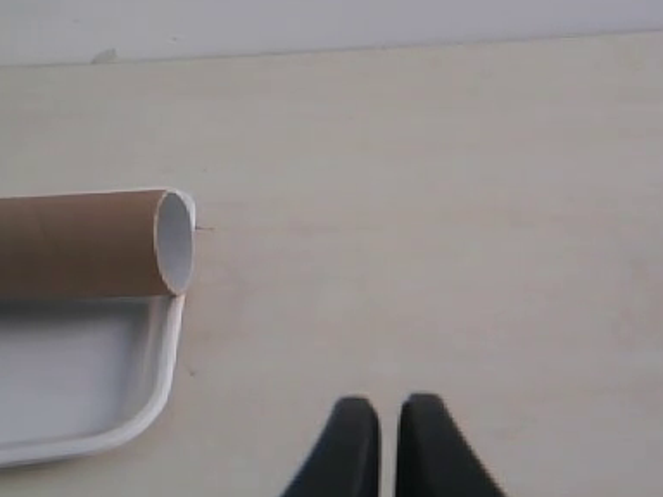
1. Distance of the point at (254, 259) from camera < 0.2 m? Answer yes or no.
no
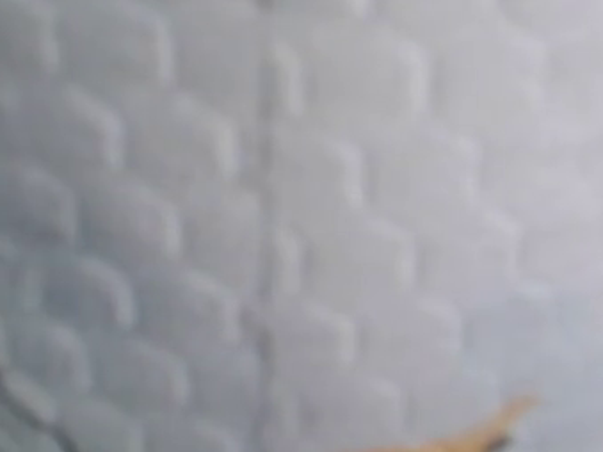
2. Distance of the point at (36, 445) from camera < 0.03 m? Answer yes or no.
no
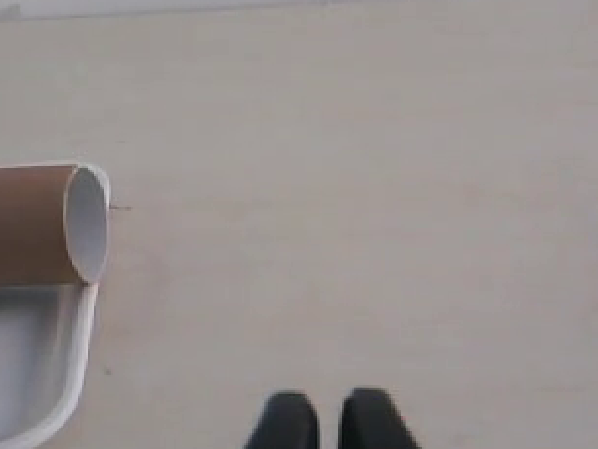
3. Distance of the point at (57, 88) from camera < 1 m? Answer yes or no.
yes
